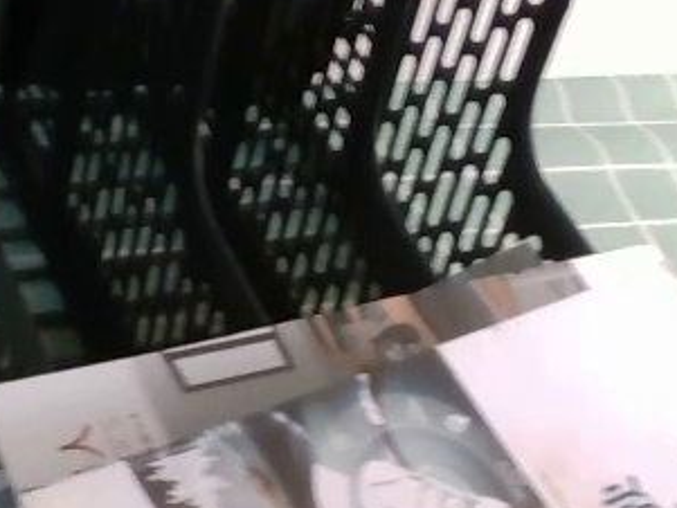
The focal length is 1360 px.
How far into the scene is pixel (x=39, y=79), counting from the camera?
Options: 333 mm | 620 mm | 179 mm
620 mm
Taking 240 mm as the threshold, is the holder near (x=187, y=93) beyond it from the camera?
Options: No | Yes
Yes
Is pixel (x=511, y=25) further away from the camera than pixel (x=621, y=376)?
Options: Yes | No
Yes
Is pixel (x=423, y=91) or is pixel (x=518, y=259) the farther one from the camera?
Options: pixel (x=423, y=91) | pixel (x=518, y=259)
pixel (x=423, y=91)
What distance separates pixel (x=518, y=259) from the holder near (x=187, y=93)?
Options: 214 mm | 481 mm | 320 mm | 142 mm
142 mm
distance camera pixel (x=626, y=372)
Options: 752 mm | 265 mm | 446 mm | 1267 mm
446 mm
